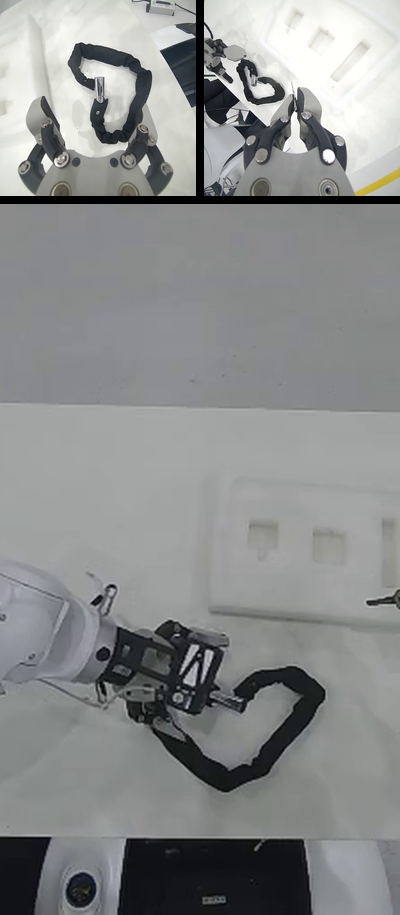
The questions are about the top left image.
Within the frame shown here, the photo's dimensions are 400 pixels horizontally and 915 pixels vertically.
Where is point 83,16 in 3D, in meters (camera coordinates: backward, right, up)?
(-0.245, -0.040, 0.233)

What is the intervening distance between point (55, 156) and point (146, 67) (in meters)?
0.224

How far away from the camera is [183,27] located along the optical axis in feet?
1.472

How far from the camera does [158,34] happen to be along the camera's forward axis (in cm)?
45.8

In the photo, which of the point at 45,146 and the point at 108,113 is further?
the point at 108,113

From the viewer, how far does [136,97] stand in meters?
0.173

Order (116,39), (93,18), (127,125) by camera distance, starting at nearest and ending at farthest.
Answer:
1. (127,125)
2. (116,39)
3. (93,18)

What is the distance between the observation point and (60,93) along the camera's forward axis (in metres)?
0.206

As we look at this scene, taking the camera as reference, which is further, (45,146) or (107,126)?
(107,126)

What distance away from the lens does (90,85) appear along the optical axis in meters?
0.181

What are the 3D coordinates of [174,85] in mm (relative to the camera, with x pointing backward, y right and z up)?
(-184, 161, 26)

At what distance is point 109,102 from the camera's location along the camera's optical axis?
191 millimetres

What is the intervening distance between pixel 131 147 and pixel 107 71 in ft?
0.555

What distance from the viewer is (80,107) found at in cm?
19.5

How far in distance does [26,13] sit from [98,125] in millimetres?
348

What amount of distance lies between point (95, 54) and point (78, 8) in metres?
0.194

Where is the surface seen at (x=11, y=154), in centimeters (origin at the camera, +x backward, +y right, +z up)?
(-19.0, -20.9, -13.6)

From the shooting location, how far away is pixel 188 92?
0.466m

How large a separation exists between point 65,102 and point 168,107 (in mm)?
218

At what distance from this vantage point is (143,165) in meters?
0.161

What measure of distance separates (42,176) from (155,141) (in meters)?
0.098

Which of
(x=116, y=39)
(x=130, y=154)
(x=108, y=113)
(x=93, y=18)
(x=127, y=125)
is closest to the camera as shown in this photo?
(x=130, y=154)

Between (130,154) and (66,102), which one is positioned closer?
(130,154)
